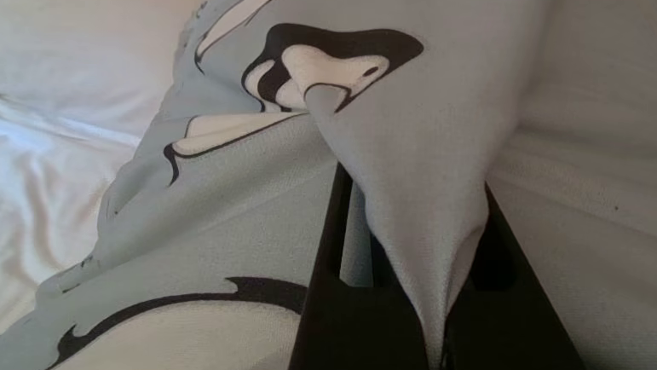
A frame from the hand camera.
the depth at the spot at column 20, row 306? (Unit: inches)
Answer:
25.3 in
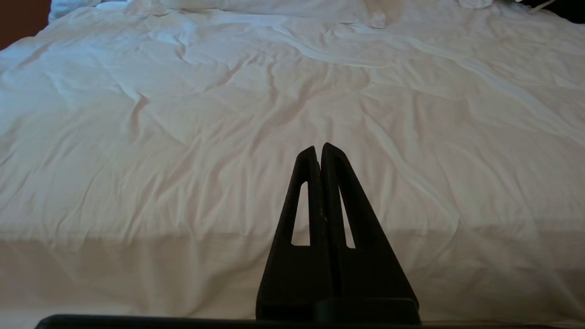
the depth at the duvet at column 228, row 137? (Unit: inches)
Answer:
18.4 in
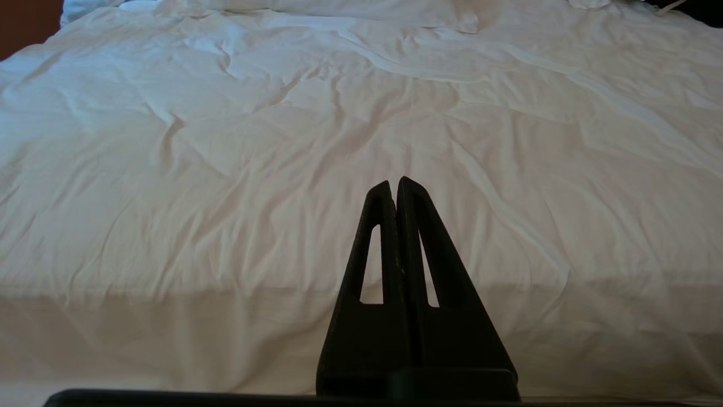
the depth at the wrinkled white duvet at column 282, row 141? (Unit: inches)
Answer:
20.2 in
